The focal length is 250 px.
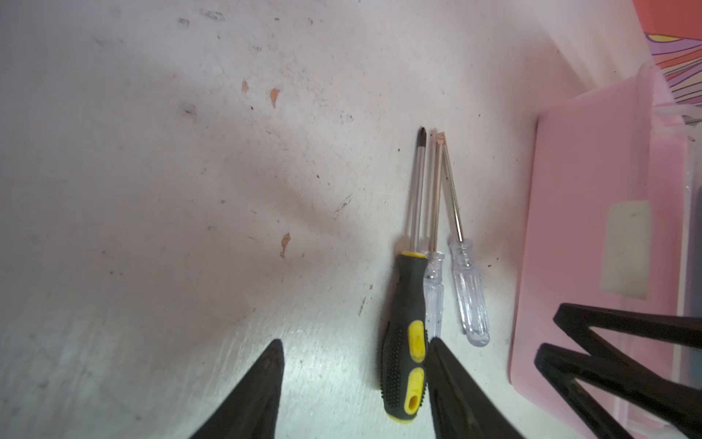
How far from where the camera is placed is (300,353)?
0.400 ft

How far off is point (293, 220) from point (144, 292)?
0.200 ft

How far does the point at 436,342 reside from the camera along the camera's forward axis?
0.090 metres

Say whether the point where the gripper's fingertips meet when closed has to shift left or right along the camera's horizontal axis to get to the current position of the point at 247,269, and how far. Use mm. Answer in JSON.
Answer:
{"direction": "left", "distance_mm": 46}

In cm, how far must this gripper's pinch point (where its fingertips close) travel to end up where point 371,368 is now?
6.1

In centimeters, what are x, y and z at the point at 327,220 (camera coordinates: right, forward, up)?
(-1.3, 12.8, -0.2)

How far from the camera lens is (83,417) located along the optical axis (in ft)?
0.274

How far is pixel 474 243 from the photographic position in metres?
0.190

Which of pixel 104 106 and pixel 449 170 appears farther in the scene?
pixel 449 170

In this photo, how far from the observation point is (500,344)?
0.699ft

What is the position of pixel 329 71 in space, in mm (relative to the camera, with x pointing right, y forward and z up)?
(-12, 126, 69)

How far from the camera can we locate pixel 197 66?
3.85 inches

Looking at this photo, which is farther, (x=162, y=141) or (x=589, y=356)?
(x=589, y=356)

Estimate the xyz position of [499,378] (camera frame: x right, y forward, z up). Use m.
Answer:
(0.128, 0.214, -0.133)

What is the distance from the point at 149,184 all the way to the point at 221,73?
5.0cm

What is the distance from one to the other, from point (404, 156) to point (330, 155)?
5.1cm

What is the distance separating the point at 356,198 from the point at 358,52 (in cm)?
7.5

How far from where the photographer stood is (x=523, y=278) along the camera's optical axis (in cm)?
22.1

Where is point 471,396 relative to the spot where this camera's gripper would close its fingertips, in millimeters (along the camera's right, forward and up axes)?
(33, -27, 5)

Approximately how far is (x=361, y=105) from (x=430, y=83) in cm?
5.9

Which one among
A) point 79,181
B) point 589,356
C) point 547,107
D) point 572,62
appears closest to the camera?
point 79,181

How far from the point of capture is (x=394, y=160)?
149 millimetres

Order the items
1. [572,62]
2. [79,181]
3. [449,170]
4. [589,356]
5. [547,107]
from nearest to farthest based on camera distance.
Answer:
[79,181], [589,356], [449,170], [547,107], [572,62]

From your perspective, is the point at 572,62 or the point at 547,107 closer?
the point at 547,107

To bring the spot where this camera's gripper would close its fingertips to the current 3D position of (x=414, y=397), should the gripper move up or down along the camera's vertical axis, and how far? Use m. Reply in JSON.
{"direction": "down", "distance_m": 0.038}

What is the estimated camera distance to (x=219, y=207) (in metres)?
0.103
